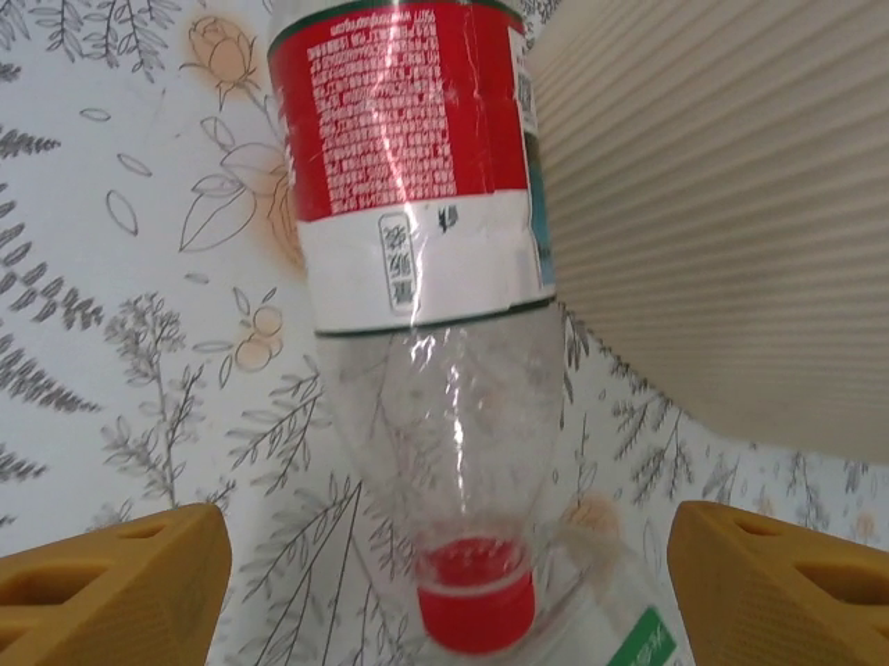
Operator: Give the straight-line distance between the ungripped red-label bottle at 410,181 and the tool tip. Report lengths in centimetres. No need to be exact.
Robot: 7 cm.
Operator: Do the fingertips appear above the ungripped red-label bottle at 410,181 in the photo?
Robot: No.
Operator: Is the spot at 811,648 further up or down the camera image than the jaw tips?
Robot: Down.
